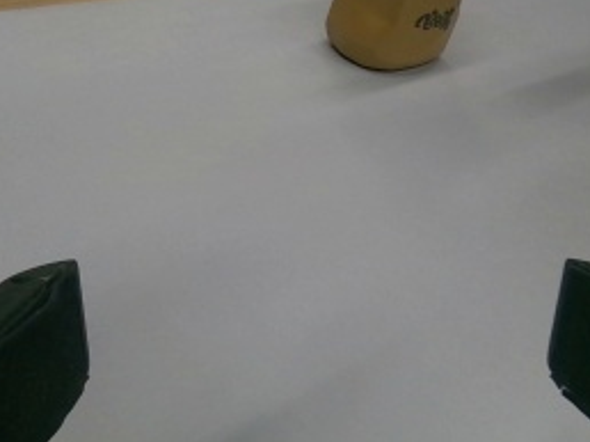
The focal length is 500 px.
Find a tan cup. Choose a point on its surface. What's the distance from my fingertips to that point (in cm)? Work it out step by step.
Where the fingertips would meet: at (308, 282), depth ≈ 11.4 cm
Tan cup: at (394, 12), depth ≈ 29.3 cm
Forward = object depth - fingertip depth = 29.3 - 11.4 = 17.9 cm
Right of the fingertips ≈ 6.7 cm
Down from the fingertips ≈ -14.8 cm
Distance = sqrt(forward^2 + right^2 + down^2) = sqrt(17.9^2 + 6.7^2 + (-14.8)^2) = 24.2 cm
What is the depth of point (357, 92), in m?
0.297
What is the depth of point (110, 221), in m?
0.200
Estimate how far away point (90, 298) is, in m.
0.172
